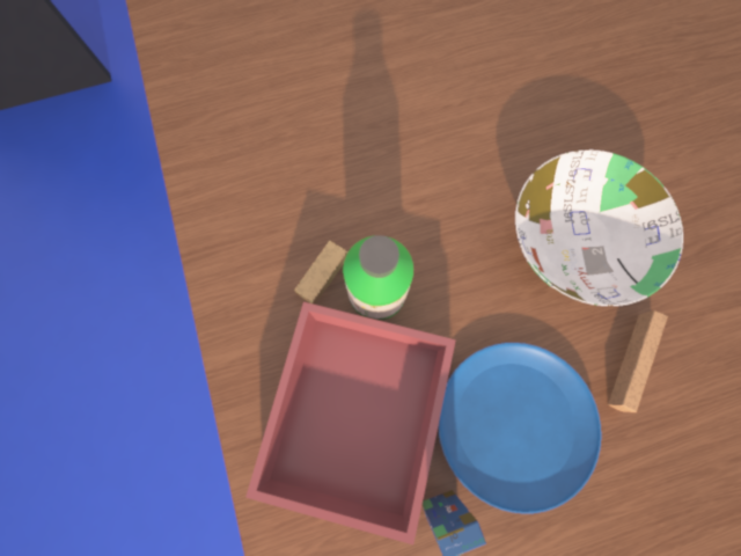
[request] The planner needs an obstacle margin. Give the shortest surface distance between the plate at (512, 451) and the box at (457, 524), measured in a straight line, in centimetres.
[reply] 1 cm
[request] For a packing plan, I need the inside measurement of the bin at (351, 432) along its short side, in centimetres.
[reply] 12 cm
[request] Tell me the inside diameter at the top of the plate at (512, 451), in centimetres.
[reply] 15 cm
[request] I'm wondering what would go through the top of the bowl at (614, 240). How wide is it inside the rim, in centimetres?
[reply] 16 cm
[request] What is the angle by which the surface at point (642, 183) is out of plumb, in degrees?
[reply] 31 deg
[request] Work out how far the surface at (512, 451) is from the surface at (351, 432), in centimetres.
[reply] 15 cm
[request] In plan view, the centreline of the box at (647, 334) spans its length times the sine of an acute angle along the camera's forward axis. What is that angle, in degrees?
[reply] 64 deg
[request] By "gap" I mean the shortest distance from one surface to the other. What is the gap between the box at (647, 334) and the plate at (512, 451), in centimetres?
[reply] 2 cm
